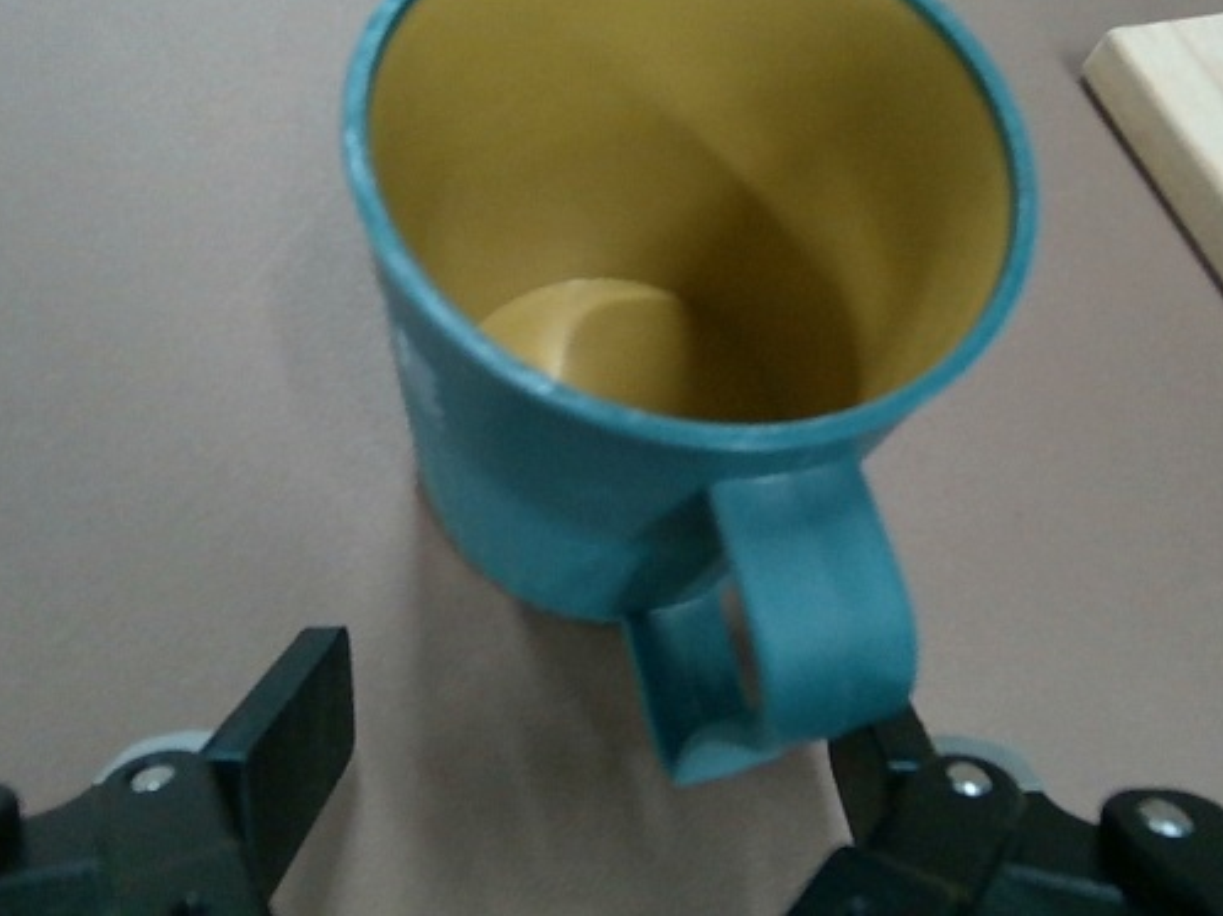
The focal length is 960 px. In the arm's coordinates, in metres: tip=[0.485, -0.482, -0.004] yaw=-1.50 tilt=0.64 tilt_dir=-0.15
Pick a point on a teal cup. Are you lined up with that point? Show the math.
Teal cup: pixel (693, 178)
Spot straight below the gripper: (585, 703)
Error right in the image ~ 0.015 m
Error up in the image ~ 0.085 m
Image right, in the arm's axes = (cos(yaw), sin(yaw)) = (cos(-1.50), sin(-1.50)) = (0.071, -0.997)
Image up, in the arm's axes = (-sin(yaw), cos(yaw)) = (0.997, 0.071)
Move = error right * image right + error up * image up = 0.015 * (0.071, -0.997) + 0.085 * (0.997, 0.071) = (0.086, -0.009) m
Target = tip + move = (0.485, -0.482) + (0.086, -0.009) = (0.571, -0.491) m
Distance to move = sqrt(0.086**2 + (-0.009)**2) = 0.086 m
Lined up (within 0.02 m)? 0.086 >= 0.02, so no
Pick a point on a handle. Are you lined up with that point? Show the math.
Handle: pixel (814, 566)
Spot straight below the gripper: (585, 703)
Error right in the image ~ 0.016 m
Error up in the image ~ -0.001 m
Image right, in the arm's axes = (cos(yaw), sin(yaw)) = (cos(-1.50), sin(-1.50)) = (0.071, -0.997)
Image up, in the arm's axes = (-sin(yaw), cos(yaw)) = (0.997, 0.071)
Move = error right * image right + error up * image up = 0.016 * (0.071, -0.997) + (-0.001) * (0.997, 0.071) = (0.000, -0.016) m
Target = tip + move = (0.485, -0.482) + (0.000, -0.016) = (0.485, -0.498) m
Distance to move = sqrt(0.000**2 + (-0.016)**2) = 0.016 m
Lined up (within 0.02 m)? 0.016 < 0.02, so yes
